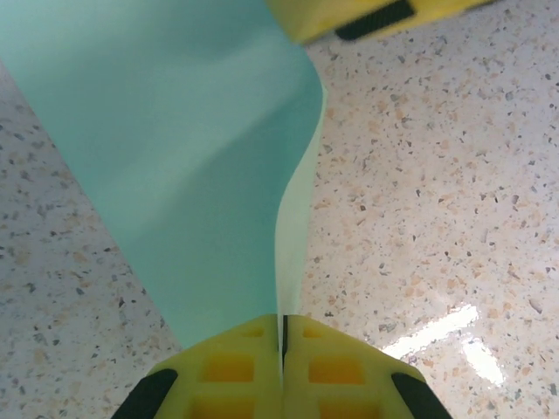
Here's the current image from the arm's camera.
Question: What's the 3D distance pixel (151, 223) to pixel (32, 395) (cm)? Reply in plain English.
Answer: Estimated: 7.2 centimetres.

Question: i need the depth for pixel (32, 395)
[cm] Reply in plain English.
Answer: Its depth is about 11.7 centimetres.

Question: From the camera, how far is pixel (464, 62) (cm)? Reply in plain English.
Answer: Depth: 13.2 centimetres.

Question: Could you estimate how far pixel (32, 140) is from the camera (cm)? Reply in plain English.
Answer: Depth: 12.5 centimetres.

